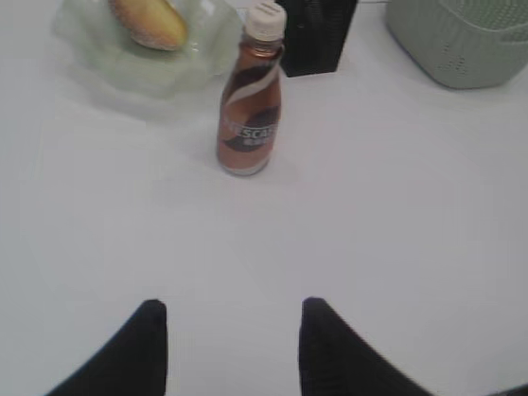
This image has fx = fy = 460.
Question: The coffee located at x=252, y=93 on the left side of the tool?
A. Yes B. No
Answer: B. No

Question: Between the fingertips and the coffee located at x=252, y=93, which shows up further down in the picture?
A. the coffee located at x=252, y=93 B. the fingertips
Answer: B. the fingertips

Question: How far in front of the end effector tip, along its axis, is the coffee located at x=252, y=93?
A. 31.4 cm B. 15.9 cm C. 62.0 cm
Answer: A. 31.4 cm

